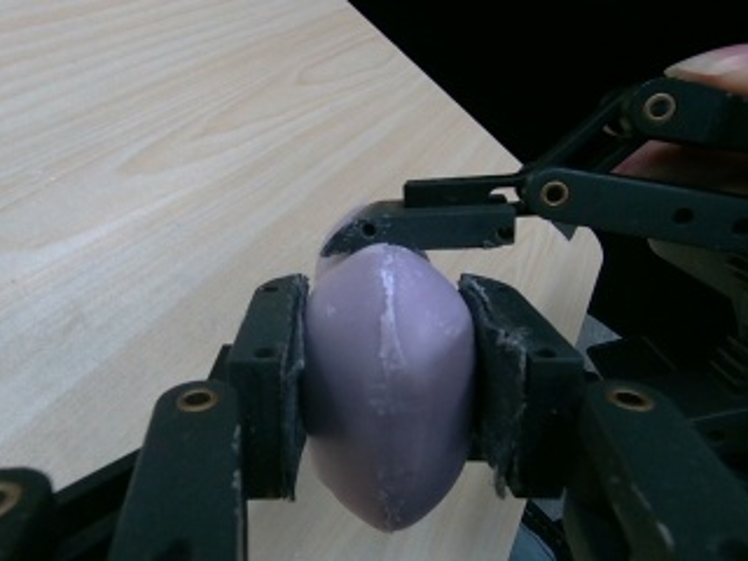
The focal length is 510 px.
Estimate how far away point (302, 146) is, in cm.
30.9
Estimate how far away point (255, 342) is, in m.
0.077
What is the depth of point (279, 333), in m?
0.080
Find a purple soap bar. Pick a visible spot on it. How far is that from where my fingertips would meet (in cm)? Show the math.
Where the fingertips would meet: pixel (384, 314), depth ≈ 11.4 cm
Purple soap bar: pixel (391, 344), depth ≈ 7.5 cm
Forward = object depth − fingertip depth = 7.5 − 11.4 = -3.9 cm
Right of the fingertips ≈ -0.2 cm
Down from the fingertips ≈ 0.2 cm
Straight-line distance = √(forward² + right² + down²) = √((-3.9)² + (-0.2)² + 0.2²) = 3.9 cm
